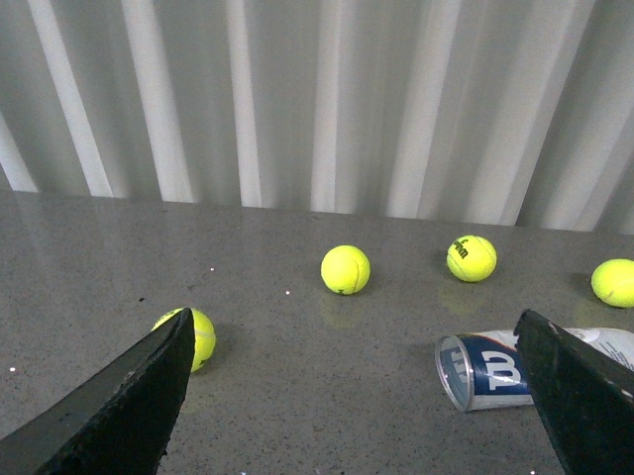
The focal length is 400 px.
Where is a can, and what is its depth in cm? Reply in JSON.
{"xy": [478, 365], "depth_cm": 37.3}
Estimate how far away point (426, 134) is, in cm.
66.7
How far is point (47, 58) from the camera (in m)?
0.646
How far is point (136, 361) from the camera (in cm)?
7.8
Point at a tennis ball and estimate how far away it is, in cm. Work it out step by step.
Pixel: (344, 264)
Edges: (345, 245), (345, 294)
Size in the image = 294 − 245 = 49 px
True size ≈ 6.6 cm
Depth = focal length × true size / size in the image = 400 × 6.6 / 49 = 53.9 cm
